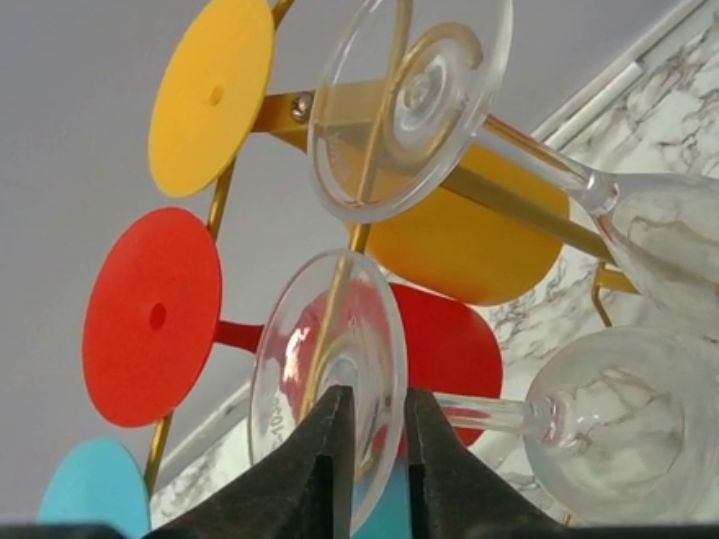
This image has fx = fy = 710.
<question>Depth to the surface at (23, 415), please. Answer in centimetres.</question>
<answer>80.3 centimetres</answer>
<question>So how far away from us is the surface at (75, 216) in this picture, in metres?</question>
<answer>0.568 metres</answer>
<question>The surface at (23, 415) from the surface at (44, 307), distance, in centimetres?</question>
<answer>21.7 centimetres</answer>
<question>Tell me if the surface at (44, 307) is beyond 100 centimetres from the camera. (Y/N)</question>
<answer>N</answer>
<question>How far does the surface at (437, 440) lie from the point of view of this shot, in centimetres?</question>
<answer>10.6 centimetres</answer>
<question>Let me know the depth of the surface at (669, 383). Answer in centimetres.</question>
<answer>21.2 centimetres</answer>
